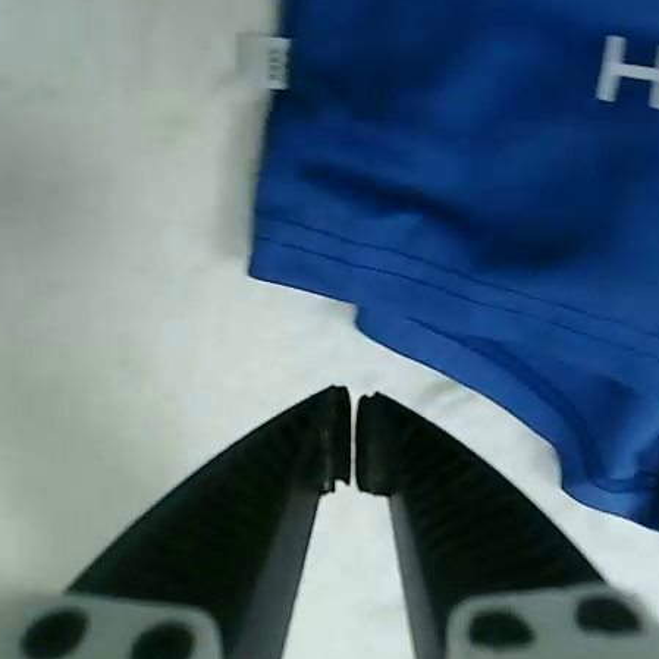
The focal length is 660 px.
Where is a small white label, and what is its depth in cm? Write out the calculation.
Position in the image: (263, 55)
Edges: (262, 86), (264, 35)
Size in pixels = √((264 − 262)² + (86 − 35)²) = 51 px
Real size ≈ 1.3 cm
Distance from the camera = focal length × real size ÷ size in pixels = 660 × 1.3 ÷ 51 = 16.8 cm
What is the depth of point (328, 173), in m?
0.183
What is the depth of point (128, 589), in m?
0.083
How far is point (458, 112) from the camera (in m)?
0.181
